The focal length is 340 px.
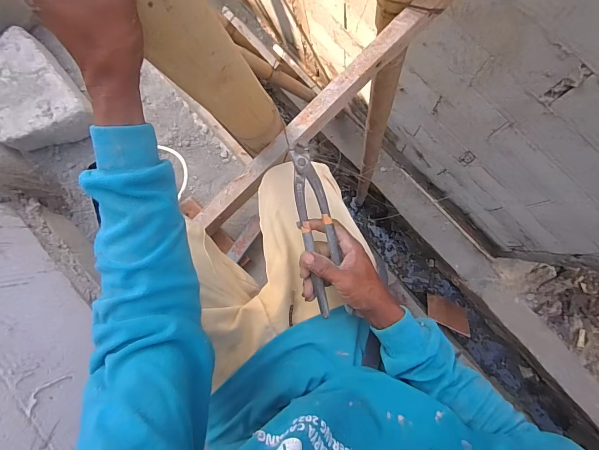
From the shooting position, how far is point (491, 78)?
3.555ft

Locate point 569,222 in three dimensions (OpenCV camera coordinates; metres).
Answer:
(1.065, -0.012, 1.352)

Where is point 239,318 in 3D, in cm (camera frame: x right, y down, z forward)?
(-8.4, 13.0, 47.8)

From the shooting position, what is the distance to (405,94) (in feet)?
5.288

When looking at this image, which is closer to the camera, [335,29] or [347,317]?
[347,317]

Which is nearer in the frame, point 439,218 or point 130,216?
point 130,216

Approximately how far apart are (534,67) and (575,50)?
12.4 centimetres

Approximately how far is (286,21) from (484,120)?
1.551m

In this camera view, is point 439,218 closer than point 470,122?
No

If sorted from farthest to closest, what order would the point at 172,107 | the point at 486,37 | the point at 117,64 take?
1. the point at 486,37
2. the point at 172,107
3. the point at 117,64

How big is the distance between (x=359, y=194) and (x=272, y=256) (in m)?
2.284

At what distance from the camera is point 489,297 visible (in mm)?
2464

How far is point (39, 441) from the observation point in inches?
16.43

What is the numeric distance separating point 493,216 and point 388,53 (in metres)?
1.498

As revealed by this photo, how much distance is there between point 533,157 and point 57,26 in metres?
1.393

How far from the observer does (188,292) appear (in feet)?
1.145

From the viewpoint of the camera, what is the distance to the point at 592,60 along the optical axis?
0.772 metres

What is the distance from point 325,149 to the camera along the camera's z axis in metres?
2.781

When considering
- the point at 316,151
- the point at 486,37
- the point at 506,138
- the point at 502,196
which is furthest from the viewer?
the point at 316,151

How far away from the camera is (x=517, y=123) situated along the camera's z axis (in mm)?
1138

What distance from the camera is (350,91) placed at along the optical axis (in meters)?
0.666

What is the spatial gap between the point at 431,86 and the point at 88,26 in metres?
1.407

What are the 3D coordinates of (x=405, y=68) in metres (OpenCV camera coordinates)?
(0.441, -0.649, 1.423)
